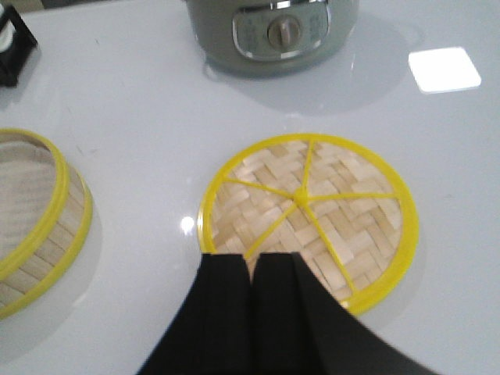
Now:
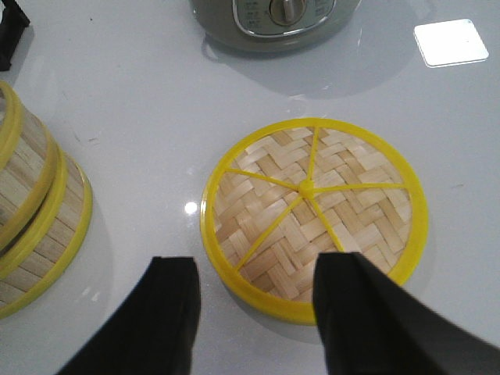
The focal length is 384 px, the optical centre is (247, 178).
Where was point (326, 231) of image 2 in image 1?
[320, 237]
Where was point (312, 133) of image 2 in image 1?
[307, 146]
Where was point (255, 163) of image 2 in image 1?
[251, 173]
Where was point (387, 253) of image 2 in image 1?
[379, 258]
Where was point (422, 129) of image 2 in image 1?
[411, 144]
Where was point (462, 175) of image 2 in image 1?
[450, 187]
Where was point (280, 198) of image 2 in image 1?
[276, 205]
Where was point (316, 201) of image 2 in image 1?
[310, 208]
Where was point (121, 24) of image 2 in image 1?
[126, 46]
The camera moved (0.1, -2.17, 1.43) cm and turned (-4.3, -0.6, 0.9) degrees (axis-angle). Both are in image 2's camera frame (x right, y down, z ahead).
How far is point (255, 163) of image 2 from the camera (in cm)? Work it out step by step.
In image 1: (251, 173)
Lens distortion: small
Without the rotation = (251, 173) rotated by (4.3, 0.6, -0.9) degrees = (255, 144)
Disparity in y = 144 - 163 = -19 px
Pixels from centre = 144 - 178 = -34 px
Depth = (focal length * move down - pixels from centre * move ahead) / disparity = (384 * (-2.17) - (-34) * 1.43) / (-19) = (-833.28 - (-48.62)) / (-19) = -784.66 / (-19) = 41.3 cm
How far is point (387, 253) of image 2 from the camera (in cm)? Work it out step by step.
In image 1: (379, 258)
Lens distortion: small
Without the rotation = (379, 258) rotated by (4.3, 0.6, -0.9) degrees = (383, 226)
Disparity in y = 226 - 253 = -27 px
Pixels from centre = 226 - 178 = 48 px
Depth = (focal length * move down - pixels from centre * move ahead) / disparity = (384 * (-2.17) - 48 * 1.43) / (-27) = (-833.28 - 68.64) / (-27) = -901.92 / (-27) = 33.4 cm
